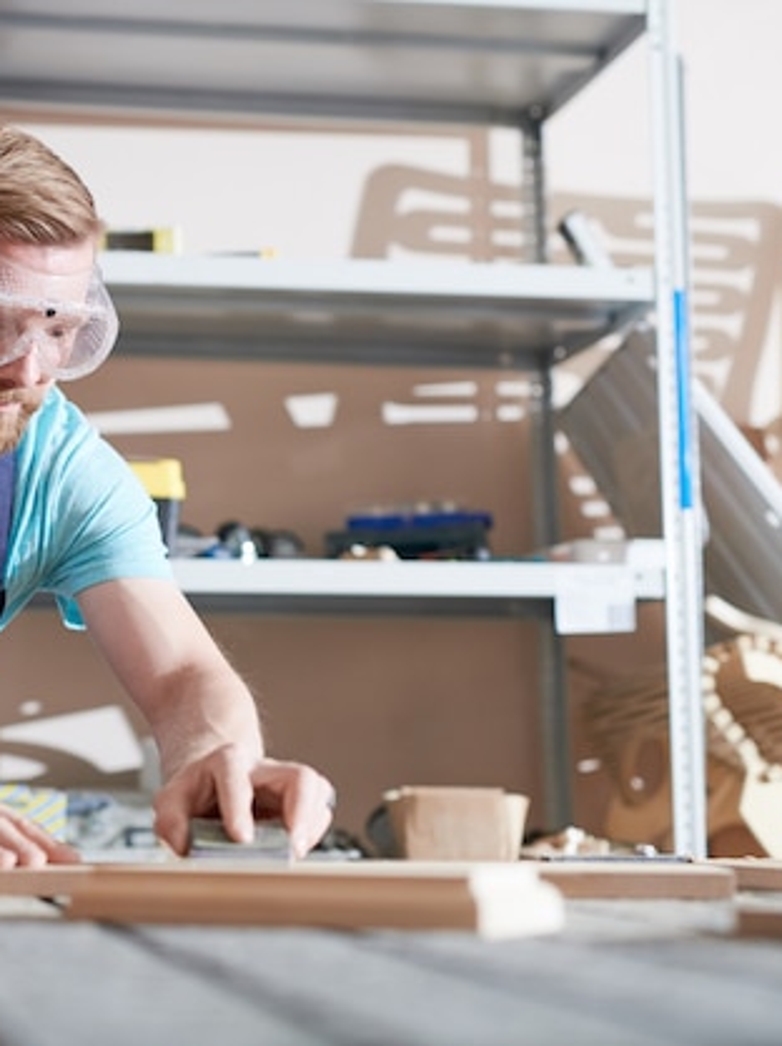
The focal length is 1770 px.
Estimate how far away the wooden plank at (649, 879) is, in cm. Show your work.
Edge pixels: (542, 878), (736, 878)
Actual size: about 9.9 cm
Size in the image = 736 - 542 = 194 px
Distance from the camera = focal length * actual size / size in the image = 1770 * 9.9 / 194 = 90.3 cm
